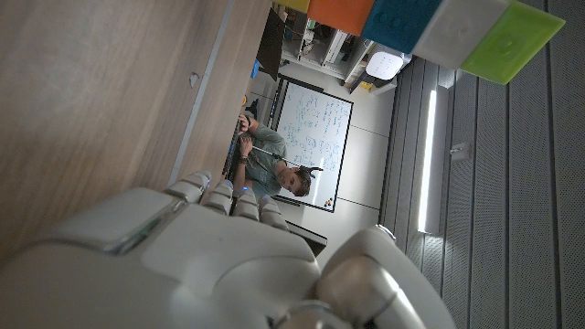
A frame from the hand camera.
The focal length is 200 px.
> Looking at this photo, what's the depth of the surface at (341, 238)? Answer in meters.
About 2.290 meters.
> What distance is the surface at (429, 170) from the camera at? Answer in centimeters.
Roughly 169.5 centimeters from the viewpoint.
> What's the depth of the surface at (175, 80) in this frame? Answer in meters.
Its depth is about 0.204 meters.
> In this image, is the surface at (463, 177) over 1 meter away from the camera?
Yep
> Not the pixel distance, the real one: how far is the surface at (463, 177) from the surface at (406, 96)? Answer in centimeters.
Somewhere around 125.2 centimeters.
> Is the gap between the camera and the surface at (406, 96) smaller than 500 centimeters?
Yep
